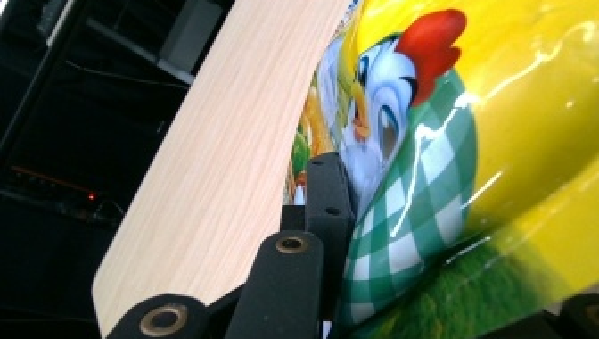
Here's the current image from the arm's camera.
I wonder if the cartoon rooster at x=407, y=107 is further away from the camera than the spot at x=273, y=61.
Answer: no
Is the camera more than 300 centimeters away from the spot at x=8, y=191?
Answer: no
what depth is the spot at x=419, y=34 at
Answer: That's 6.5 centimeters.
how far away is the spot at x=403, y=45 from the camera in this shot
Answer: Maybe 6.8 centimeters.
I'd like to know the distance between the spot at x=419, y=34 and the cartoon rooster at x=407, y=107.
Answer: Looks like 1.3 centimeters.
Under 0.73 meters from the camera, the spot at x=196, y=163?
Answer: yes
